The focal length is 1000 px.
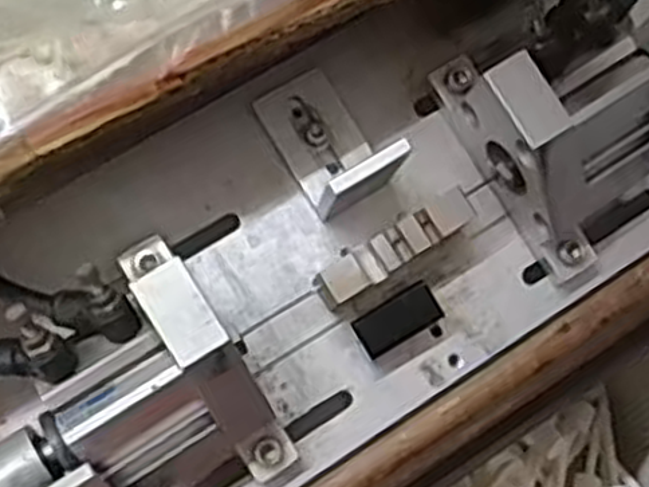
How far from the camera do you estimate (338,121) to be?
439 millimetres

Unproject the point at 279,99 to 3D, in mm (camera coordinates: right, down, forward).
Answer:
(-19, -63, 442)

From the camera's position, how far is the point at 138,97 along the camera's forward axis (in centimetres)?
35.2

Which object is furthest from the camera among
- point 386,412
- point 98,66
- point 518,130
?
point 386,412

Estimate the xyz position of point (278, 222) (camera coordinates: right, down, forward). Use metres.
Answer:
(-0.020, -0.009, 0.436)

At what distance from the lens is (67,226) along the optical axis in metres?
0.434

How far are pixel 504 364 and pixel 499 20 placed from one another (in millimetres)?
157

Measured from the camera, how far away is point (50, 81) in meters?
0.345

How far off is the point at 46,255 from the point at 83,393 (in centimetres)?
8.9

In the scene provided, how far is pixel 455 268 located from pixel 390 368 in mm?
53

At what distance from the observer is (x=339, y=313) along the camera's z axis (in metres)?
0.434

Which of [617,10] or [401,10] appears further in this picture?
[401,10]

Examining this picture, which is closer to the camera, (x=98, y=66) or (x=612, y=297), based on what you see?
(x=98, y=66)

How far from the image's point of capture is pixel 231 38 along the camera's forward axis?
0.352 metres

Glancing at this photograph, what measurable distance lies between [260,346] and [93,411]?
0.091 m

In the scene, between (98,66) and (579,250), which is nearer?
(98,66)

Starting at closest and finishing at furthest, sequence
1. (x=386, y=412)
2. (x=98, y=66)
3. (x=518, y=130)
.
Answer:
(x=98, y=66), (x=518, y=130), (x=386, y=412)

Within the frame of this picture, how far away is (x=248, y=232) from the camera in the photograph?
0.435 m

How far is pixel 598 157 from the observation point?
1.329 feet

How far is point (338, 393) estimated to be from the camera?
0.429 m

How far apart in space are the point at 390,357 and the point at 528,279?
0.072m

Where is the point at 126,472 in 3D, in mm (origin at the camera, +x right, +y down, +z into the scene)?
(-73, 85, 376)

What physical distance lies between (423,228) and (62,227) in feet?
0.507
